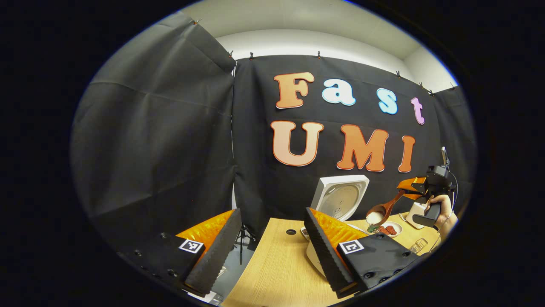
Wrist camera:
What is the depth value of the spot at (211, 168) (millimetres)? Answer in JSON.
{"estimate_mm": 683}
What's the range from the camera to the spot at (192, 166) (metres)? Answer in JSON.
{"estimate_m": 0.535}
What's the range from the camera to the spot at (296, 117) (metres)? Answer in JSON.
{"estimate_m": 0.823}
